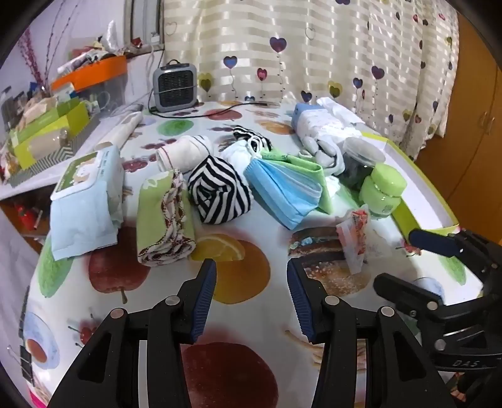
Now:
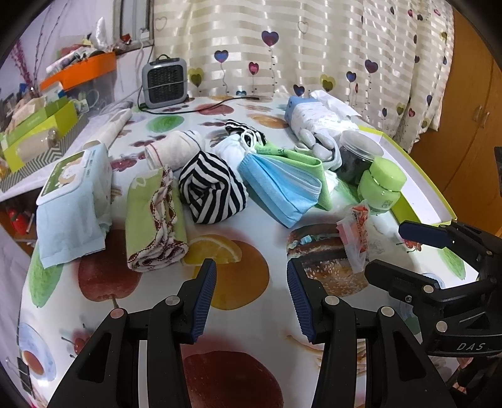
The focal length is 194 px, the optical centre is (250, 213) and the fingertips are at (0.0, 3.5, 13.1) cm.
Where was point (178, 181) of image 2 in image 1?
[187, 183]
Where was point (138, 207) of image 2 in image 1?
[150, 206]
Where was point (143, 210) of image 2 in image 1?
[155, 209]
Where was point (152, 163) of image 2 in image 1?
[163, 166]
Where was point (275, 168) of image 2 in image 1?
[279, 173]
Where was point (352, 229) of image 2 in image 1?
[351, 232]
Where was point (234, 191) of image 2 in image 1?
[240, 194]
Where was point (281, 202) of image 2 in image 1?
[284, 205]
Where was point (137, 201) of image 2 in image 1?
[149, 201]
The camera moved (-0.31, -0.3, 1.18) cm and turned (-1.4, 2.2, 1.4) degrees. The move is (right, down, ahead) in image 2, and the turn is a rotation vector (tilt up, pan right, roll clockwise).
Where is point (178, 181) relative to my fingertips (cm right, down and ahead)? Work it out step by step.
Match in image 1: (187, 183)
Lens distortion: small
With the camera's turn undone = (187, 183) rotated by (1.4, -2.2, -1.4) degrees = (178, 179)
Parallax in y = 179 - 181 = -2 px, too small to triangulate
Depth: about 19.7 cm
Right of the camera: about -7.8 cm
Down from the camera: about -3.4 cm
From the fingertips = (right, down, depth) - fingertips = (-7.8, -3.4, 19.7) - (0.0, 3.5, 13.1) = (-7.8, -6.9, 6.6) cm
Between the fingers? no
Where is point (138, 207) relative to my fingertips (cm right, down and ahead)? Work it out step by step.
Match in image 1: (150, 206)
Lens distortion: too large to triangulate
Depth: about 15.4 cm
Right of the camera: about -10.1 cm
Down from the camera: about -0.6 cm
From the fingertips = (right, down, depth) - fingertips = (-10.1, -0.6, 15.4) - (0.0, 3.5, 13.1) = (-10.1, -4.1, 2.3) cm
Between the fingers? no
